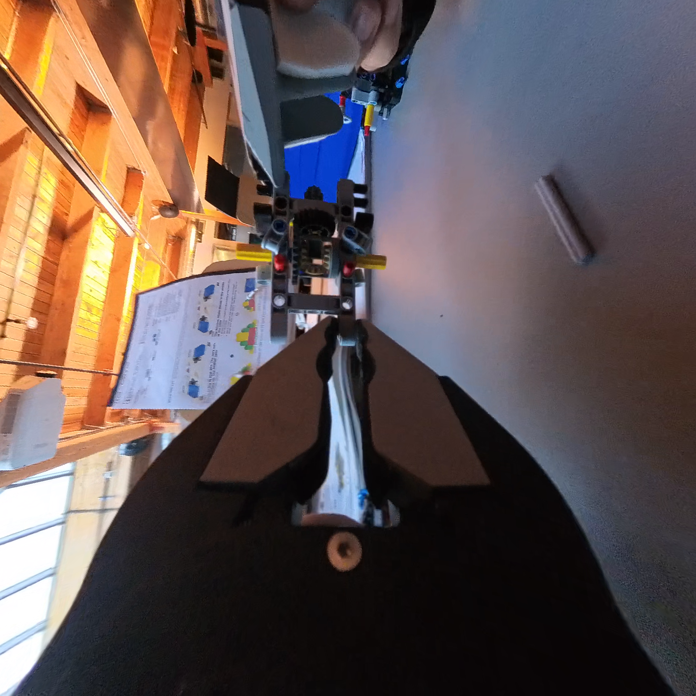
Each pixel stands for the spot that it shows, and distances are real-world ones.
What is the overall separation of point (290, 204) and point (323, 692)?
159 mm

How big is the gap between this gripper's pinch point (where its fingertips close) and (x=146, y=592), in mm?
123

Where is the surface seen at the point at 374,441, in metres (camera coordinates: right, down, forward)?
(0.007, 0.024, 0.073)

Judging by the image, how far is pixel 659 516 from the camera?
2.83 inches

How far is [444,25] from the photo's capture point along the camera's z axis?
0.639ft

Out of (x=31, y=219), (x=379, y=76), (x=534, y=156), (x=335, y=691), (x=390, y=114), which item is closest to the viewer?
(x=335, y=691)

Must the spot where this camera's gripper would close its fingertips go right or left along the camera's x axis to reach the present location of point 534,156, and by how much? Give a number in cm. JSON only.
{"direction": "right", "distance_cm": 7.4}

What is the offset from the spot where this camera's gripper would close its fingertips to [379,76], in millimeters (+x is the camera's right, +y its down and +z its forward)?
(28, -225, 106)

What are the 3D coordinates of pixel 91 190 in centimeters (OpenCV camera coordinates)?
(-319.4, -196.9, 364.2)

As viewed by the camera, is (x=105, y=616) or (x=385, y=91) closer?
(x=105, y=616)

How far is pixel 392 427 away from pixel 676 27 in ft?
0.420

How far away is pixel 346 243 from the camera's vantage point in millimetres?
144

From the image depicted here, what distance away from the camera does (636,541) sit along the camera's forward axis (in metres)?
0.076

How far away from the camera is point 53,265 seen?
12.149 ft

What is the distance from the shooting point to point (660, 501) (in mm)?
72

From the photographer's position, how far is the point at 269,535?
5.2 cm

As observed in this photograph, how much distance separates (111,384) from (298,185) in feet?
19.063

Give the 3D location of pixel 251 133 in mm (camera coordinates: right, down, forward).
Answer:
(-44, -98, 133)

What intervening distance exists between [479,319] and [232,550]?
13.1 centimetres

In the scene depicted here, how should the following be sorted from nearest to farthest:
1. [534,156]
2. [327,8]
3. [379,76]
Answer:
[534,156] → [327,8] → [379,76]

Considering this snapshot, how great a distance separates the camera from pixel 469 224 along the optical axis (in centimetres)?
15.3

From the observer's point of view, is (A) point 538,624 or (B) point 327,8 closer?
(A) point 538,624

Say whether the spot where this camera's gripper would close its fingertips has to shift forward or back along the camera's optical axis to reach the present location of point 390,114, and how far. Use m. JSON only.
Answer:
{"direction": "forward", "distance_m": 0.131}

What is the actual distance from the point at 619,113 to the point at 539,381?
0.281 feet

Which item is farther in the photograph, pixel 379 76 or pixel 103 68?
pixel 103 68

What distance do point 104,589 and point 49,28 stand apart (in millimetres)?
5302

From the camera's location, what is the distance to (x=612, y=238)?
0.087 meters
